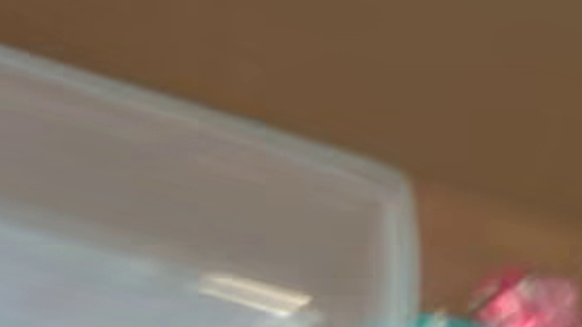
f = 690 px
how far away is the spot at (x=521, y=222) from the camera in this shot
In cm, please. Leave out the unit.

59.5

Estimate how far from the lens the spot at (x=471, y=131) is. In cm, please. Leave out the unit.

60.9

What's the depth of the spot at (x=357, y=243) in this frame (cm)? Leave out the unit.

36.5

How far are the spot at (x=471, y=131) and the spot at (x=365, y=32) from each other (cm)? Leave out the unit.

13.1

